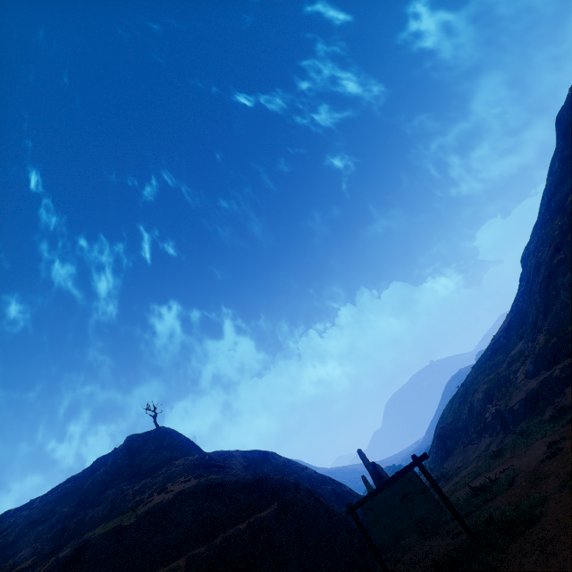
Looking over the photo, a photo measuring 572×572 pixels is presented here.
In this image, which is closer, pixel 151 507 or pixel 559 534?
pixel 559 534

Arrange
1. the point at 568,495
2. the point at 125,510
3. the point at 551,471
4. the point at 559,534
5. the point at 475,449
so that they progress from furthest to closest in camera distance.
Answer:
the point at 475,449 → the point at 125,510 → the point at 551,471 → the point at 568,495 → the point at 559,534

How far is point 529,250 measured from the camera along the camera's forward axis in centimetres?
4203

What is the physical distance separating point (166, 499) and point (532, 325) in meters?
32.3

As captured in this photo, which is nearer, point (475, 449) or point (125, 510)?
point (125, 510)

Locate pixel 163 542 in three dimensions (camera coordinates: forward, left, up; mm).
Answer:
(12031, 5170, -10809)

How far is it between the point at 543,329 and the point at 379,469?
60.8 ft

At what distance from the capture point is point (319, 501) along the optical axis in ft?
46.6

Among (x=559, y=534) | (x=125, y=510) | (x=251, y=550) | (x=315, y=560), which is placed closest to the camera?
(x=559, y=534)

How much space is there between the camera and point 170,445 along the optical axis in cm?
3350

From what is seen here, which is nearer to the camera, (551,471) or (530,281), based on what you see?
(551,471)

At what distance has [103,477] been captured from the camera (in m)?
30.0

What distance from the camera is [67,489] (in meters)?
30.5

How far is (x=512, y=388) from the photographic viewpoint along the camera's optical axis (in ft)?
80.4

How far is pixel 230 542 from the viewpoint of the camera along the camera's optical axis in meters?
10.6

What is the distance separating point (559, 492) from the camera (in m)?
7.06

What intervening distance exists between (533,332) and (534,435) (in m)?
15.2

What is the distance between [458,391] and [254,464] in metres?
32.6

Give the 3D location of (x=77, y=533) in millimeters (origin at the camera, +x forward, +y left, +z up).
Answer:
(18781, 13704, -16228)

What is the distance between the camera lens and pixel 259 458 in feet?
106

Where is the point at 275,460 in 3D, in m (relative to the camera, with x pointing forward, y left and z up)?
(32.59, 1.17, -19.91)

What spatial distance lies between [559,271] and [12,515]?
194ft

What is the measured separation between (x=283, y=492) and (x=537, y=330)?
25.3 metres
